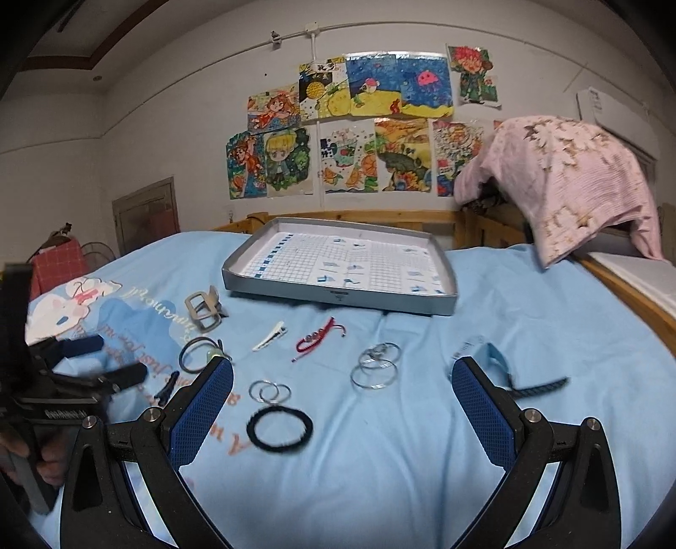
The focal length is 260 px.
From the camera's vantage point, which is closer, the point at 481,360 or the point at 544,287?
the point at 481,360

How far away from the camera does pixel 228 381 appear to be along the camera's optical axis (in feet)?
0.322

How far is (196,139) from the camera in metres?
1.212

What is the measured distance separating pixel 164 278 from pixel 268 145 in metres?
1.062

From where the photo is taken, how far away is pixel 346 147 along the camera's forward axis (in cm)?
110.7

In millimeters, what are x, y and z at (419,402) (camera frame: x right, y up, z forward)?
(69, -102, 201)

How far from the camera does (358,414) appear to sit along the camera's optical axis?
19.7 cm

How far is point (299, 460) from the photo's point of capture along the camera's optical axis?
0.515ft

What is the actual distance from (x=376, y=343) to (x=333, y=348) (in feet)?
0.166

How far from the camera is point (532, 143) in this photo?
0.404 meters

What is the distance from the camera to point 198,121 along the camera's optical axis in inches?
45.95

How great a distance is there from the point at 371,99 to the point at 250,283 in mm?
1116

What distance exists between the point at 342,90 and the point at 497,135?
32.77 inches

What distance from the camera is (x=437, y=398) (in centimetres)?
20.1

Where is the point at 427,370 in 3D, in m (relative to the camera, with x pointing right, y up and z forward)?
(0.087, -0.084, 0.237)

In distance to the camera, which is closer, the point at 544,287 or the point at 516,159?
the point at 544,287

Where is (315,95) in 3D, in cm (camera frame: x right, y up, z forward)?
(-11.9, 93.2, 102.7)

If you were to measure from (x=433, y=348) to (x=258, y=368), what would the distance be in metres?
0.193

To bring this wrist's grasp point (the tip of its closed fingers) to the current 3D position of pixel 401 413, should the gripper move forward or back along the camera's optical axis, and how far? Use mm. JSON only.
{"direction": "forward", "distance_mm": 65}

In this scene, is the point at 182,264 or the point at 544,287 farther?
the point at 182,264

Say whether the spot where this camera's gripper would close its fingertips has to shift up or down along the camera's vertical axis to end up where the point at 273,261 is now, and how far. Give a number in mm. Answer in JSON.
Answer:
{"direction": "up", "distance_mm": 77}

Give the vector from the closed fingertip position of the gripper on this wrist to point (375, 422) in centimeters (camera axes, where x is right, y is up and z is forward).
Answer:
(2.7, -7.4, 5.8)

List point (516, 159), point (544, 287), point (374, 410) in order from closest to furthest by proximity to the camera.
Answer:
point (374, 410)
point (544, 287)
point (516, 159)

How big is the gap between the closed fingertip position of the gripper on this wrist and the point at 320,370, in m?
0.136

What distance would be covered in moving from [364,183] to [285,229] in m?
0.732

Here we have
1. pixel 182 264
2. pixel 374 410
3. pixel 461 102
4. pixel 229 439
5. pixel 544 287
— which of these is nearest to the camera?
pixel 229 439

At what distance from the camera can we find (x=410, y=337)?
0.302 meters
